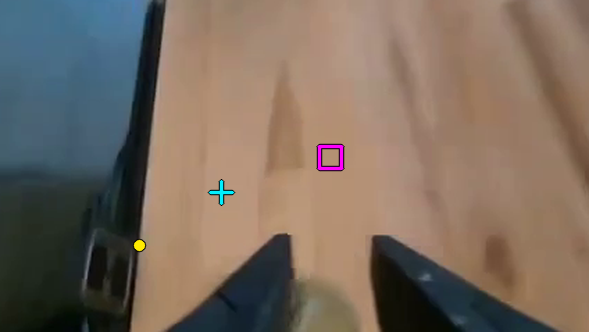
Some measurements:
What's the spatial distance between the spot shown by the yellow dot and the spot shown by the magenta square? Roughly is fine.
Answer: ~16 cm
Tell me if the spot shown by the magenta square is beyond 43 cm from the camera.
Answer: no
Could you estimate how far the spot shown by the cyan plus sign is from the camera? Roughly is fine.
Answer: ~35 cm
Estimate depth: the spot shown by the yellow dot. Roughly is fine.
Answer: ~34 cm
